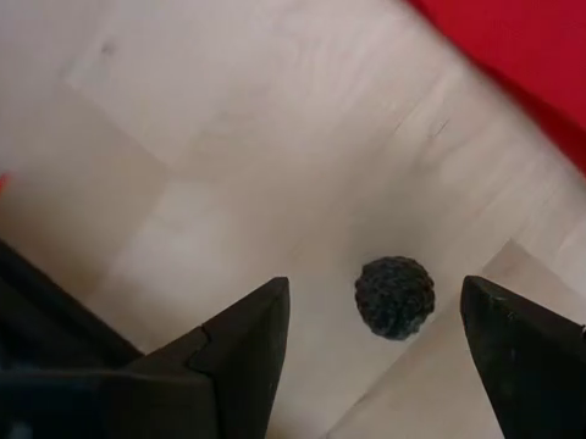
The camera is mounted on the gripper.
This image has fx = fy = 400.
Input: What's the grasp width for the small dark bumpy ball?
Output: About 22 millimeters across.
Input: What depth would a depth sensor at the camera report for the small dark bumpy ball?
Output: Roughly 107 millimeters from the viewpoint.
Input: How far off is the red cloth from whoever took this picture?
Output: It's about 103 millimeters away.
